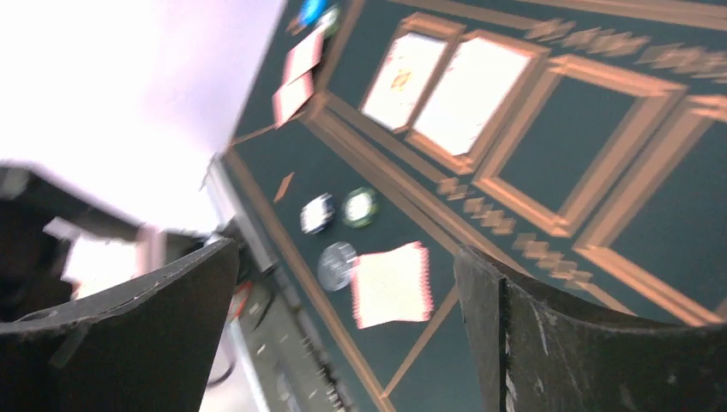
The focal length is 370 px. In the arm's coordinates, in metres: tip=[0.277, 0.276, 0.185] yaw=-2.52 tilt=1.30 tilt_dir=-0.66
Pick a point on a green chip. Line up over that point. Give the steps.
Green chip: at (359, 203)
Where the gripper would land: (526, 276)
Offset right in the image ≈ -0.161 m
Offset up in the image ≈ 0.089 m
Image right, in the arm's axes = (cos(yaw), sin(yaw)) = (cos(-2.52), sin(-2.52)) = (-0.813, -0.582)
Image up, in the arm's axes = (-sin(yaw), cos(yaw)) = (0.582, -0.813)
Move = offset right · image right + offset up · image up = -0.161 · (-0.813, -0.582) + 0.089 · (0.582, -0.813) = (0.183, 0.021) m
Goal = tip + move = (0.277, 0.276) + (0.183, 0.021) = (0.460, 0.297) m
Distance to move = √(0.183² + 0.021²) = 0.184 m
Lined up before moving (within 0.02 m)? 0.184 ≥ 0.02, so no
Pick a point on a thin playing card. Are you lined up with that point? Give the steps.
Thin playing card: at (294, 93)
Where the gripper would land: (526, 276)
Offset right in the image ≈ -0.301 m
Offset up in the image ≈ 0.294 m
Image right, in the arm's axes = (cos(yaw), sin(yaw)) = (cos(-2.52), sin(-2.52)) = (-0.813, -0.582)
Image up, in the arm's axes = (-sin(yaw), cos(yaw)) = (0.582, -0.813)
Move = offset right · image right + offset up · image up = -0.301 · (-0.813, -0.582) + 0.294 · (0.582, -0.813) = (0.416, -0.064) m
Goal = tip + move = (0.277, 0.276) + (0.416, -0.064) = (0.693, 0.212) m
Distance to move = √(0.416² + (-0.064)²) = 0.421 m
Lined up (within 0.02 m)? 0.421 ≥ 0.02, so no
